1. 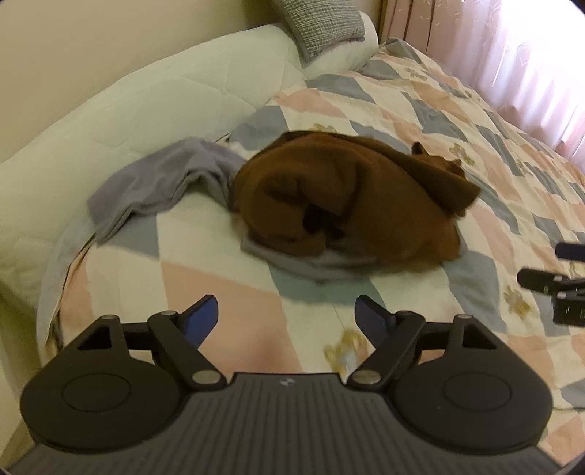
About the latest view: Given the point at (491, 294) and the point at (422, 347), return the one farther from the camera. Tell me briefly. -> Looks like the point at (491, 294).
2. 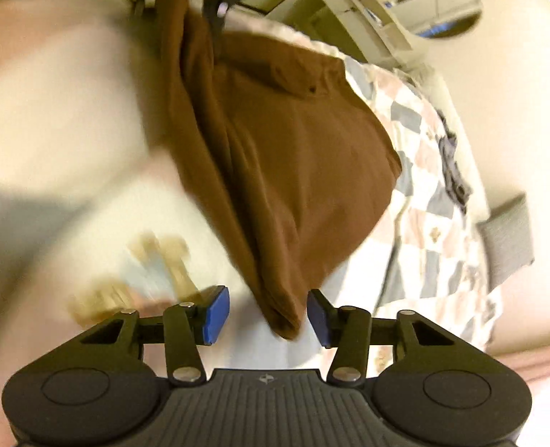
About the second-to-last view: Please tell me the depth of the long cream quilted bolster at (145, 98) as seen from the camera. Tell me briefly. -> Roughly 0.359 m.
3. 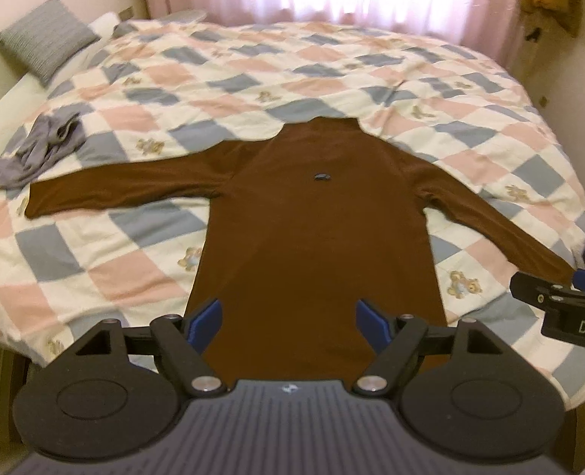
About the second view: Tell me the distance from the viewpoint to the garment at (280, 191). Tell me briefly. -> It's roughly 0.225 m from the lens.
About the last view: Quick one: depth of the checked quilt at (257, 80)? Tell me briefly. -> That's 0.761 m.
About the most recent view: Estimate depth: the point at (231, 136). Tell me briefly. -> I'd say 0.628 m.
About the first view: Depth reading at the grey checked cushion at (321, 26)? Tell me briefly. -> The depth is 0.535 m.
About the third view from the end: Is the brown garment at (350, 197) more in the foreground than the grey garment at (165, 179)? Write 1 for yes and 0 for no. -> 1
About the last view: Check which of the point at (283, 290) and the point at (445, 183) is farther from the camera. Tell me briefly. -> My answer is the point at (445, 183).
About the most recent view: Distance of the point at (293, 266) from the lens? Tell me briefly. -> It's about 0.453 m away.
